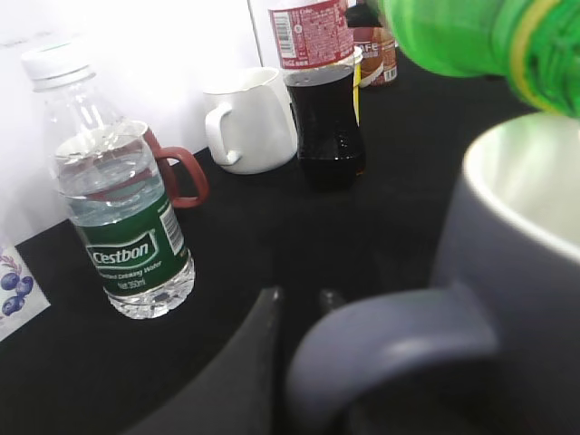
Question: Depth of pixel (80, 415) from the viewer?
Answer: It's roughly 23.5 centimetres from the lens.

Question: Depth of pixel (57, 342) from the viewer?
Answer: It's roughly 28.7 centimetres from the lens.

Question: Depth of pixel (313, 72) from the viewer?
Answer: It's roughly 33.3 centimetres from the lens.

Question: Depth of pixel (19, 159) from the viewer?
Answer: It's roughly 40.0 centimetres from the lens.

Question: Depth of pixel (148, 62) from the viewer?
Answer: It's roughly 47.0 centimetres from the lens.

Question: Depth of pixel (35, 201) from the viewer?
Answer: It's roughly 41.7 centimetres from the lens.

